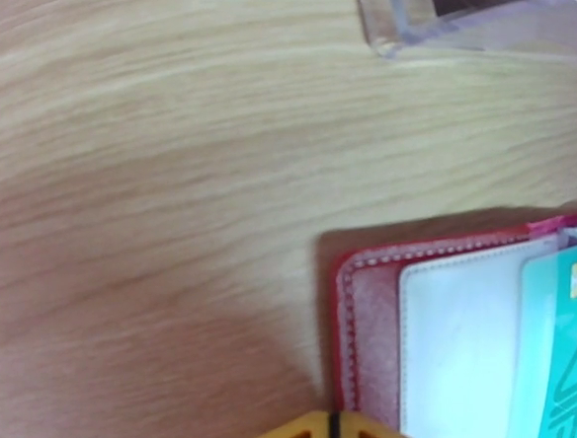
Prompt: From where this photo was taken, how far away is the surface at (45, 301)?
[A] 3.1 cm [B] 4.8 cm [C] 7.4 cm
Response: [C]

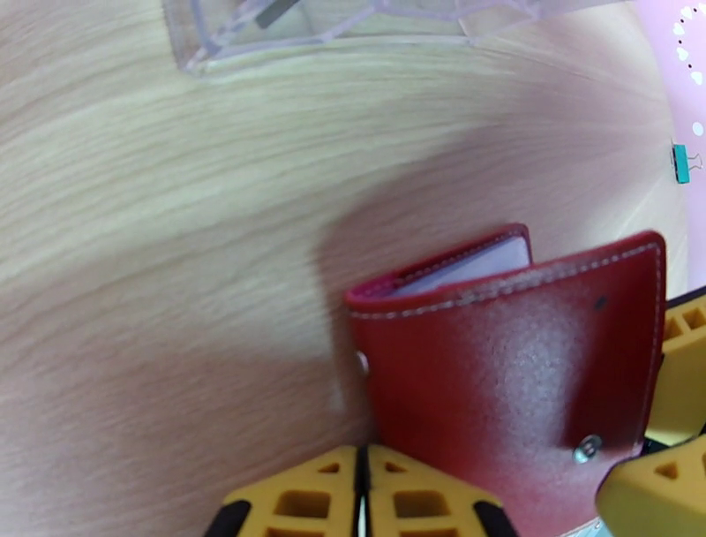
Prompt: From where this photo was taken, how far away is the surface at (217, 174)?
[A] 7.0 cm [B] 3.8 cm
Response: [A]

